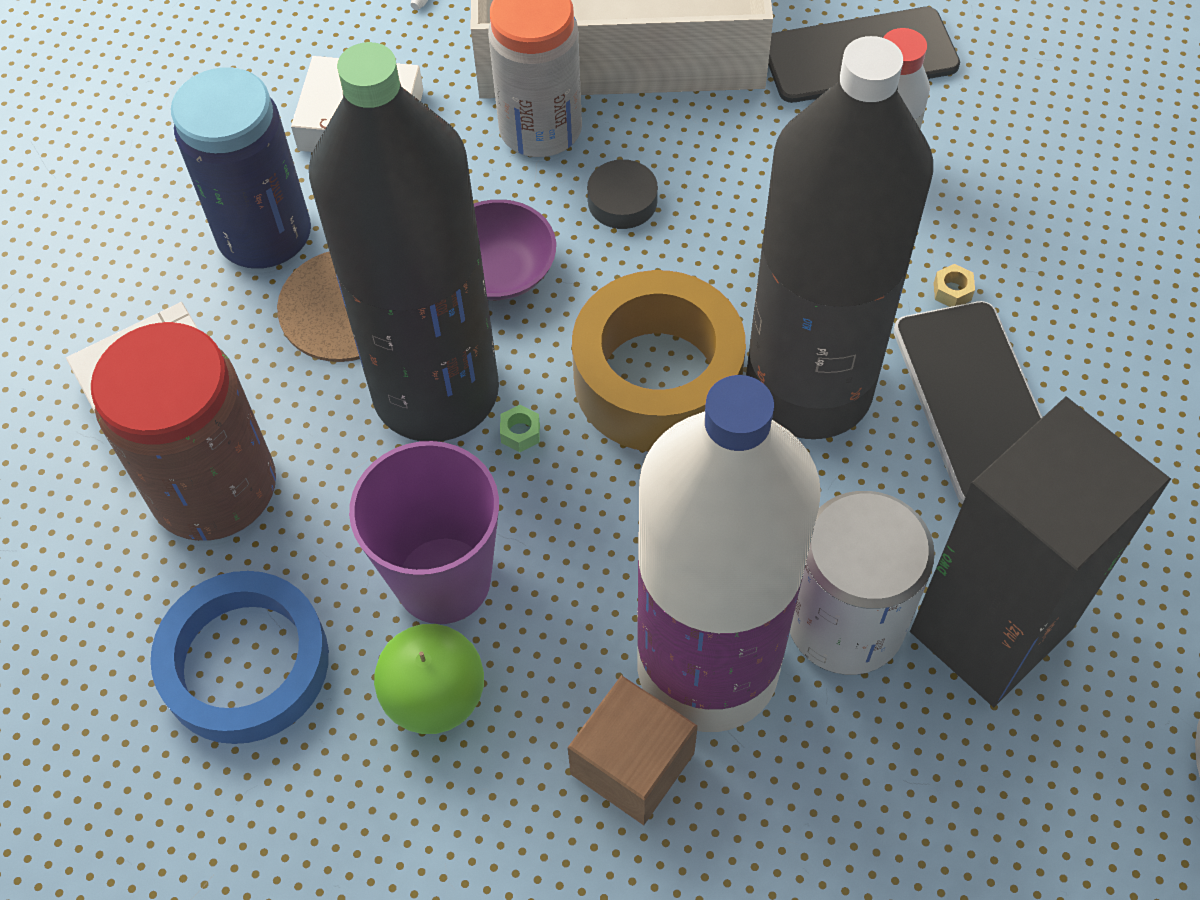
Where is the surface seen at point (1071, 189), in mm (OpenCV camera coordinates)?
(348, -192, 1115)

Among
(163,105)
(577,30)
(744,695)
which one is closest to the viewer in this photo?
(744,695)

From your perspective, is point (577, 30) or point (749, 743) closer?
point (749, 743)

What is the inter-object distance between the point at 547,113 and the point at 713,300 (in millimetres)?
199

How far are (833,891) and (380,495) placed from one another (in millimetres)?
352

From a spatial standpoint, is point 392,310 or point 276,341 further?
point 276,341

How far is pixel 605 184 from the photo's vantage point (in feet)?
3.619

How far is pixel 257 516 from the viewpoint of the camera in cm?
98.5

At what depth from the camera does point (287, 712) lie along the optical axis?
2.973 feet

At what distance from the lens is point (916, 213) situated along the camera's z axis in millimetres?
830

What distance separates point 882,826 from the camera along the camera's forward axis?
34.86 inches

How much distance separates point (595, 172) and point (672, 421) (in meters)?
0.232

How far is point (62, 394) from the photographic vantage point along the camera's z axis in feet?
3.420

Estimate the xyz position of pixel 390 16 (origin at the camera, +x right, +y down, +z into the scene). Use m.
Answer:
(-0.168, -0.348, 1.213)

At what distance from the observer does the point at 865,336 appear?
914 mm

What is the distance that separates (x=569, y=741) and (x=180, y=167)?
0.540 meters

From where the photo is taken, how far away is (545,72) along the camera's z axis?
1055 millimetres
